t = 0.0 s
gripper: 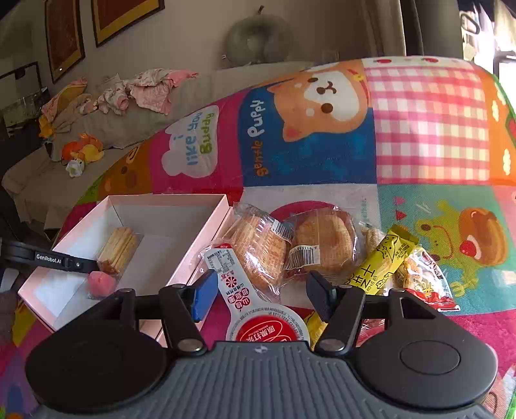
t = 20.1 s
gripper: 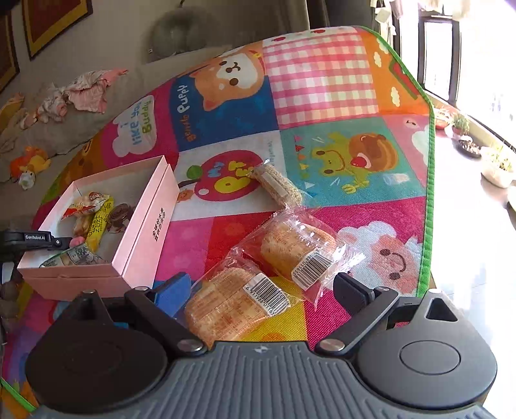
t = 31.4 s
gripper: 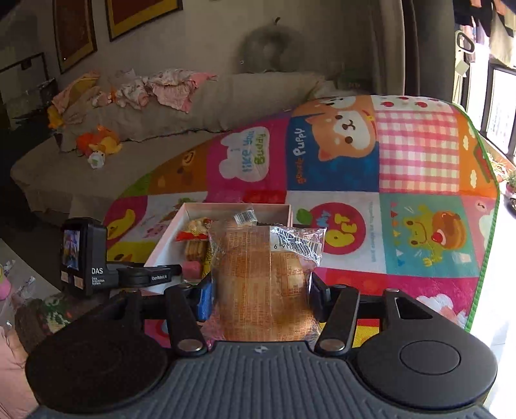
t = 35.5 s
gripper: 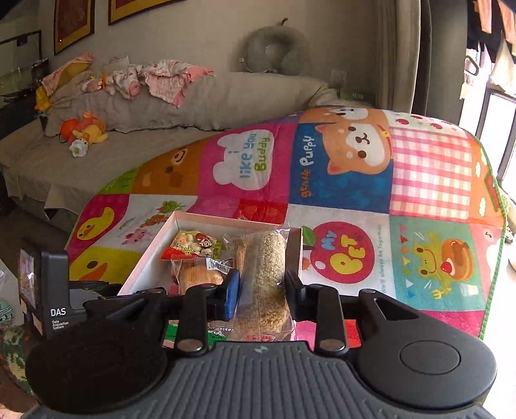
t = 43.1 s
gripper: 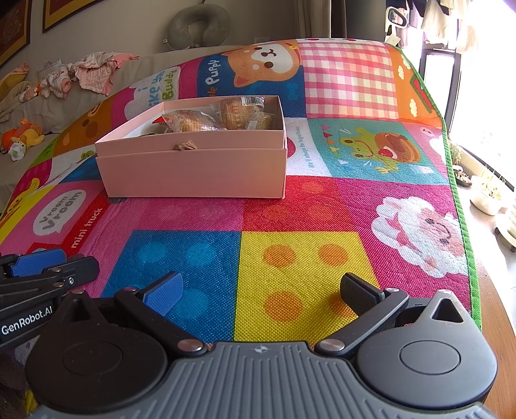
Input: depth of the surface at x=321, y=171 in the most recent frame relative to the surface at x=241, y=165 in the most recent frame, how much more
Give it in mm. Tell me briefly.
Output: Something like 78 mm.
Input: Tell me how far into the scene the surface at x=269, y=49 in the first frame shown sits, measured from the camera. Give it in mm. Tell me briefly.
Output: Its depth is about 853 mm.
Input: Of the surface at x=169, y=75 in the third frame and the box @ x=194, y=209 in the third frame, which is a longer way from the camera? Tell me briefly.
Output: The surface at x=169, y=75 in the third frame is further.
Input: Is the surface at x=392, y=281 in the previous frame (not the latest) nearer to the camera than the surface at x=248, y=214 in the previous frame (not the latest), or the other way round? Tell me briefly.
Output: The surface at x=392, y=281 in the previous frame (not the latest) is closer.
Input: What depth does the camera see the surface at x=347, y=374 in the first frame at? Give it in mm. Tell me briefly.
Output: It's about 45 mm away.
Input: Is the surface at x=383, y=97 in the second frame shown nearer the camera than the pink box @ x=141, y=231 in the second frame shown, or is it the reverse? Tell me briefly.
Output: That would be the pink box @ x=141, y=231 in the second frame shown.
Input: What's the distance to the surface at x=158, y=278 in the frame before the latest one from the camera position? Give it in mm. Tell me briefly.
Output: That's 302 mm.
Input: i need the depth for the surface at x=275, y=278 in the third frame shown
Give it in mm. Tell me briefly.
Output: The camera is 117 mm from the surface at x=275, y=278 in the third frame shown.
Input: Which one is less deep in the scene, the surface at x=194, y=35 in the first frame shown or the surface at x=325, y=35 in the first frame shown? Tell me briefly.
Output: The surface at x=325, y=35 in the first frame shown is in front.
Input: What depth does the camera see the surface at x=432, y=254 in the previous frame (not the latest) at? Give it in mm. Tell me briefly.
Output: It's 365 mm away.
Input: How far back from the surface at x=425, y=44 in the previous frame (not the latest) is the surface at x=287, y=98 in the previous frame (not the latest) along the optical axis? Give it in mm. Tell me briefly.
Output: It's 450 mm deeper.
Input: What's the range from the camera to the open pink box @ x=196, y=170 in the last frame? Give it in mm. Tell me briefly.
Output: The depth is 216 mm.
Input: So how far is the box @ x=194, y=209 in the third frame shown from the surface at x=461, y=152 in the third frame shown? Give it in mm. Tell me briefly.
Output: About 578 mm.
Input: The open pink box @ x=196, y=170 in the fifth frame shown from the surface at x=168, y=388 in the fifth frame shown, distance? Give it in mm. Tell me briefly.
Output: Roughly 199 mm in a straight line.
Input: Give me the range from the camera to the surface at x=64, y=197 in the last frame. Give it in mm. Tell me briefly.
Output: The camera is 235 mm from the surface at x=64, y=197 in the last frame.
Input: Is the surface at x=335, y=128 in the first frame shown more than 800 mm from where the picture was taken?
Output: No
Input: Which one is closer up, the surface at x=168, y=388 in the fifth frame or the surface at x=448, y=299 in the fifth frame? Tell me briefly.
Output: Pretty sure it's the surface at x=168, y=388 in the fifth frame.
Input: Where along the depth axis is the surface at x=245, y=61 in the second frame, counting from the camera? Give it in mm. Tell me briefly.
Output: Approximately 390 mm.
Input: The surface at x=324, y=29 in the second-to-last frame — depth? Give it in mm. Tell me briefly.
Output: Close to 872 mm.
